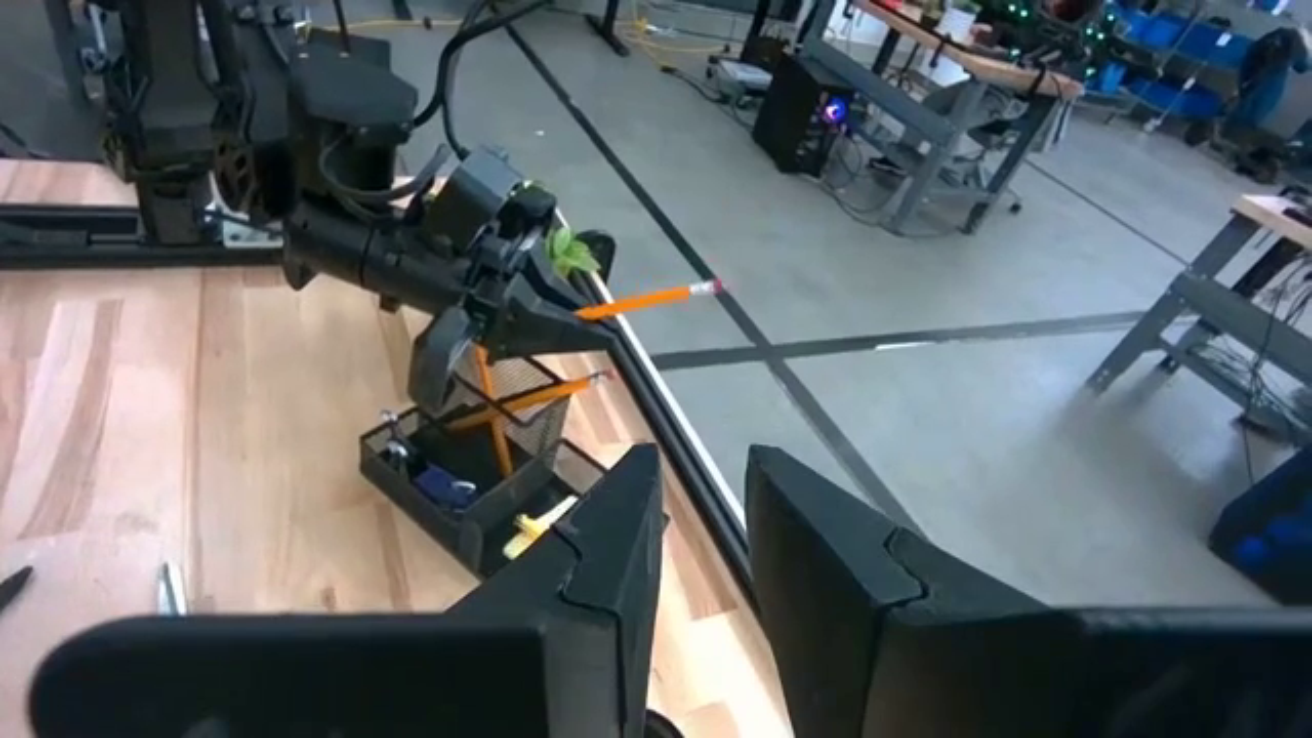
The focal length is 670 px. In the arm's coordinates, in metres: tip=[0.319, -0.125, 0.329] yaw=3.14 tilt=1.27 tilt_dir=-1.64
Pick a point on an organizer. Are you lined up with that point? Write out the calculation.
Organizer: at (462, 476)
Going straight down, the gripper lands: below the picture
Gap right in the picture: about -0.082 m
Gap up in the picture: about 0.264 m
Picture right, in the arm's axes = (cos(yaw), sin(yaw)) = (cos(3.14), sin(3.14)) = (-1.000, 0.002)
Picture up, in the arm's axes = (-sin(yaw), cos(yaw)) = (-0.002, -1.000)
Move = gap right * picture right + gap up * picture up = -0.082 * (-1.000, 0.002) + 0.264 * (-0.002, -1.000) = (0.081, -0.264) m
New position = tip + move = (0.319, -0.125) + (0.081, -0.264) = (0.400, -0.389) m
Length of the move = sqrt(0.081^2 + (-0.264)^2) = 0.276 m
Lined up (within 0.02 m)? 0.276 >= 0.02, so no
